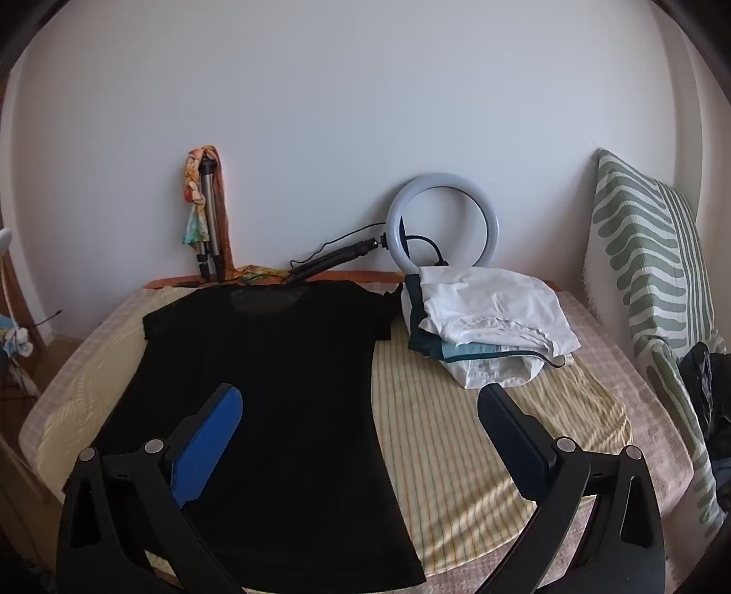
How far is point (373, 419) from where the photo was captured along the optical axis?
0.251 meters

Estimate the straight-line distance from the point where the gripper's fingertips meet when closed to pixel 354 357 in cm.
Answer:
21.4

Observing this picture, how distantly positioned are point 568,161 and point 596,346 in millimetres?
495

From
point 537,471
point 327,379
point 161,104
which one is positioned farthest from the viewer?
point 161,104

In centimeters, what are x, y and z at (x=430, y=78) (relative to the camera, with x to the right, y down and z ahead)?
(15.5, -48.4, 44.5)

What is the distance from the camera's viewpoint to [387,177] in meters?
0.545

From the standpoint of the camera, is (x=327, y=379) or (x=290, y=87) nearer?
(x=327, y=379)

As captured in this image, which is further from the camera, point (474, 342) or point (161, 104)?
point (161, 104)

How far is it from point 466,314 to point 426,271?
113mm

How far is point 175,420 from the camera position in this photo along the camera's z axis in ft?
0.745

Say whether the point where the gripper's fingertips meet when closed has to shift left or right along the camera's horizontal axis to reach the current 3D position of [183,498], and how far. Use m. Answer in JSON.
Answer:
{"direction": "left", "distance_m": 0.048}

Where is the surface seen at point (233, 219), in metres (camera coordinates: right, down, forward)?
(-0.291, -0.194, 0.581)

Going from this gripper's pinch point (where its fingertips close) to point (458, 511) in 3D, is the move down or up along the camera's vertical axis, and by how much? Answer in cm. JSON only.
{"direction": "down", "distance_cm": 11.5}

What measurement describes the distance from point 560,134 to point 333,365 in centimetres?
76.2

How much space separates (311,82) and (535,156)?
1.776ft

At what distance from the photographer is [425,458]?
0.660 feet

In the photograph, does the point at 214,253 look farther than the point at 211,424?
Yes

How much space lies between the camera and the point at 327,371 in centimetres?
31.8

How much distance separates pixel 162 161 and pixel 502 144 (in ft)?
2.664

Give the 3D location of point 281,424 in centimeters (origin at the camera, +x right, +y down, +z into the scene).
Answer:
(-7.5, 11.8, 24.7)

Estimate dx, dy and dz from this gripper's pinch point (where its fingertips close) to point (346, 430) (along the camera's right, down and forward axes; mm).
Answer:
(-13, 81, 111)

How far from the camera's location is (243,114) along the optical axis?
1.550ft

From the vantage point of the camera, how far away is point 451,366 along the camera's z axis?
31.2 cm

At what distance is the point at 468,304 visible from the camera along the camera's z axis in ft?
1.208

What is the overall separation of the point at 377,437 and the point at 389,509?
7.2cm

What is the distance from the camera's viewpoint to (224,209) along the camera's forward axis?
552mm

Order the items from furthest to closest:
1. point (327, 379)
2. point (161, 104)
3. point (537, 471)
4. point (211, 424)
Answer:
1. point (161, 104)
2. point (327, 379)
3. point (211, 424)
4. point (537, 471)
